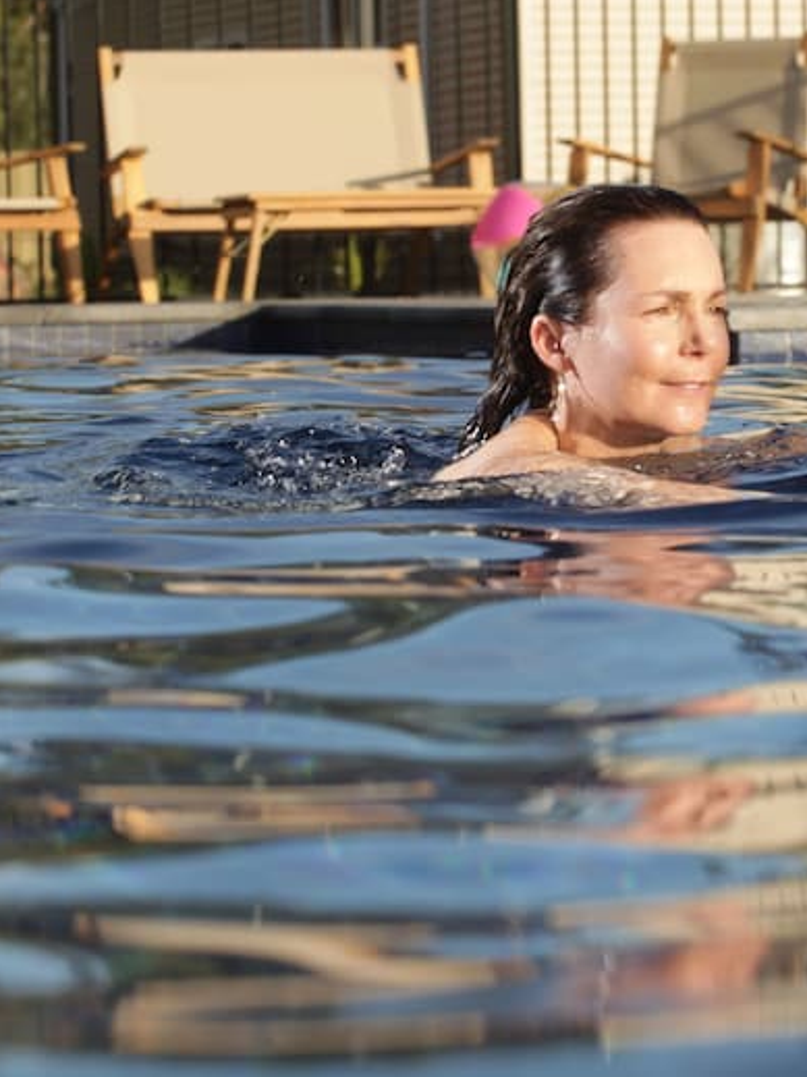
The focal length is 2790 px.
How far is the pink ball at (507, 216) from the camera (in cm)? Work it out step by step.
Edges: (522, 184), (476, 250)
Actual size ≈ 30.7 cm
Size in the image = √((522 - 476)² + (250 - 184)²) = 80 px
Depth = focal length × actual size / size in the image = 2790 × 30.7 / 80 = 1070.7 cm
